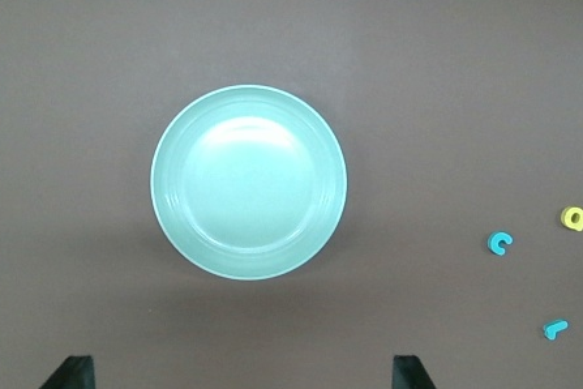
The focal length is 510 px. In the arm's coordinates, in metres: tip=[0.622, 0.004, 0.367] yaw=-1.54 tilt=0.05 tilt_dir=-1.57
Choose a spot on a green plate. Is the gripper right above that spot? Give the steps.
Green plate: at (248, 183)
Where the gripper would land: (250, 204)
Gap right in the picture ≈ -0.001 m
Gap up in the picture ≈ 0.022 m
Picture right, in the arm's axes = (cos(yaw), sin(yaw)) = (cos(-1.54), sin(-1.54)) = (0.031, -1.000)
Picture up, in the arm's axes = (-sin(yaw), cos(yaw)) = (1.000, 0.031)
Move = gap right × picture right + gap up × picture up = -0.001 × (0.031, -1.000) + 0.022 × (1.000, 0.031) = (0.022, 0.002) m
New position = tip + move = (0.622, 0.004) + (0.022, 0.002) = (0.644, 0.006) m
Distance to move = √(0.022² + 0.002²) = 0.022 m
Lined up (within 0.02 m)? 0.022 ≥ 0.02, so no
